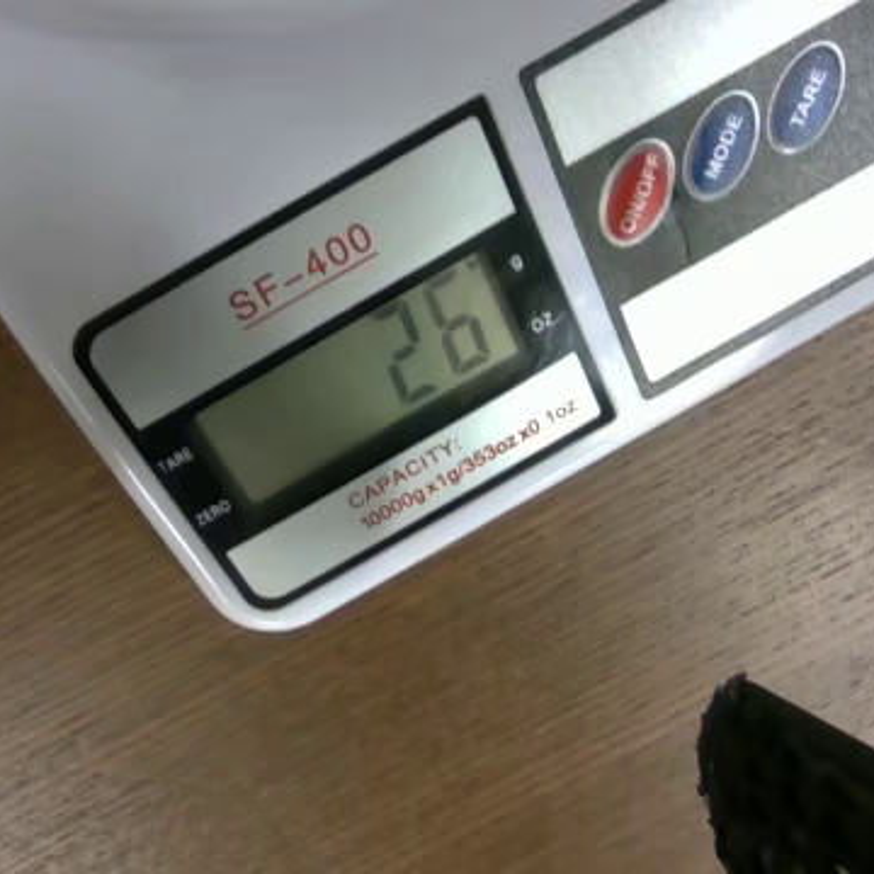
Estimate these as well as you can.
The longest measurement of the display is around 5.0 cm.
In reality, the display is 1.7 cm wide.
